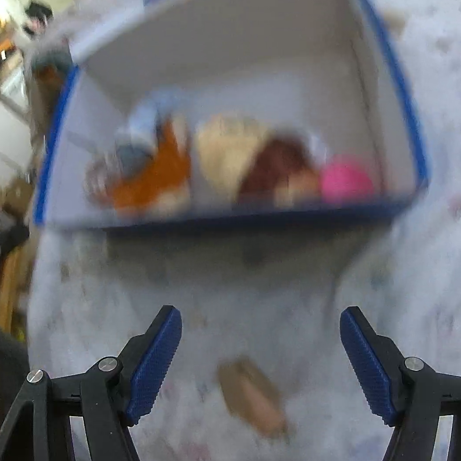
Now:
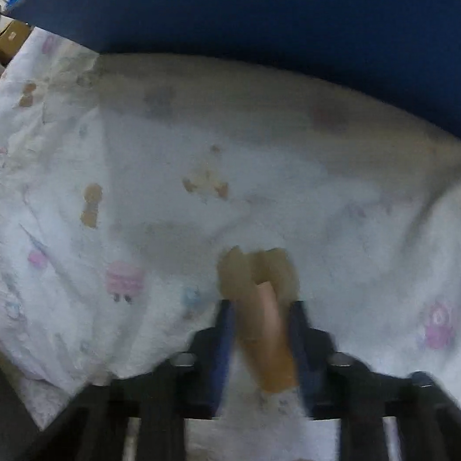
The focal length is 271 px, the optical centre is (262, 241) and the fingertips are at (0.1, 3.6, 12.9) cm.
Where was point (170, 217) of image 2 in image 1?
[180, 345]
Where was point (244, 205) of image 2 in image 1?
[218, 329]
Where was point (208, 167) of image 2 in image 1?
[193, 311]
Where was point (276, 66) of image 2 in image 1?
[215, 234]
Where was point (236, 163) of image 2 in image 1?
[208, 304]
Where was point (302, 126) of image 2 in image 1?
[240, 269]
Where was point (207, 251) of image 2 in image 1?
[205, 361]
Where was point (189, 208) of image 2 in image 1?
[189, 337]
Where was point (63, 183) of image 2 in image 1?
[112, 335]
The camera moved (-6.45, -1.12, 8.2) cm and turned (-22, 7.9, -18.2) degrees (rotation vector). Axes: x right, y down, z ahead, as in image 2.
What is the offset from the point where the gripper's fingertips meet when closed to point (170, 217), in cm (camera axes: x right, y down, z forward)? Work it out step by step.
Match in image 1: (180, 345)
Lens distortion: too large to triangulate
Depth by eye ≈ 13.8 cm
Right of the camera ≈ -4.9 cm
Down from the camera ≈ -1.3 cm
From the fingertips = (right, down, depth) - fingertips = (-4.9, -1.3, 13.8) - (0.1, 3.6, 12.9) = (-5.0, -4.9, 0.9) cm
Between the fingers? no
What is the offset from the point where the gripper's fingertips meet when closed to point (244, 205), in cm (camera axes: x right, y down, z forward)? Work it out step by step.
Match in image 1: (218, 329)
Lens distortion: small
Without the rotation = (218, 329) rotated by (22, -7.9, 18.2) degrees = (172, 201)
Disparity in x = 172 - 244 = -72 px
Pixels from centre = 172 - 262 = -90 px
Depth = (focal length × move right - pixels from centre × move ahead) / disparity = (271 × (-6.45) - (-90) × 8.2) / (-72) = (-1747.95 - (-738)) / (-72) = -1009.95 / (-72) = 14.0 cm
Right of the camera = (x - centre x) × depth / focal length = (244 - 262) × 14.0 / 271 = -0.9 cm
Down from the camera = (y - centre y) × depth / focal length = (205 - 241) × 14.0 / 271 = -1.9 cm
From the fingertips = (right, down, depth) - fingertips = (-0.9, -1.9, 14.0) - (0.1, 3.6, 12.9) = (-1.0, -5.5, 1.1) cm
Between the fingers? no
